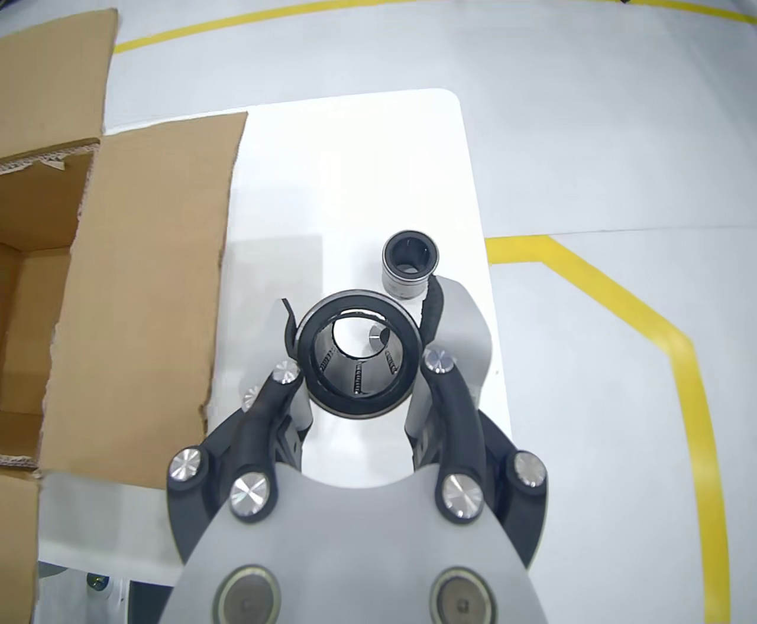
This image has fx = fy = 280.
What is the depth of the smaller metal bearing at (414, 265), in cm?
25.4
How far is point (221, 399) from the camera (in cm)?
30.7
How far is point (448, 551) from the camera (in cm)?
4.8
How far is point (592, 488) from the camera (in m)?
0.747
